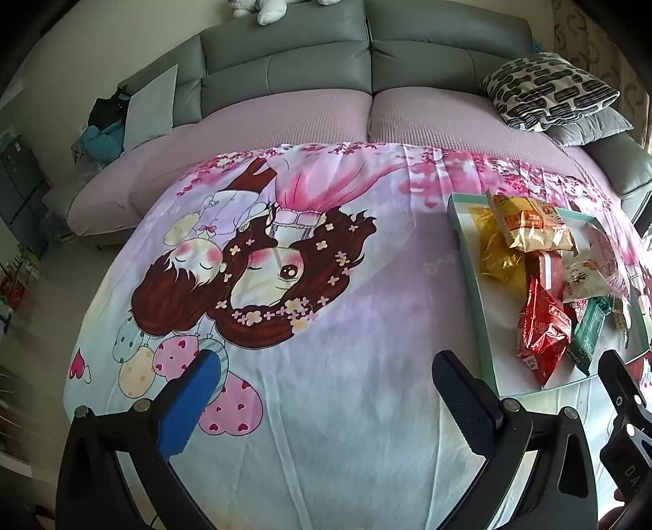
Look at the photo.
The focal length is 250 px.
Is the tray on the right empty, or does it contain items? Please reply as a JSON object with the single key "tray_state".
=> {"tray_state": "contains items"}
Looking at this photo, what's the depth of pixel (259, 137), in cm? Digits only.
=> 50.8
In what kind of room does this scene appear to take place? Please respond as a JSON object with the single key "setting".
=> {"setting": "living room"}
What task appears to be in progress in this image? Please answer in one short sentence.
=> Robotic grippers appear to be handling wrapped snacks at a tray on a table.
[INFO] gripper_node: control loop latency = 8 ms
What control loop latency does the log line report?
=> 8 ms
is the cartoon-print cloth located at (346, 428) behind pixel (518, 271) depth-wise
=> nope
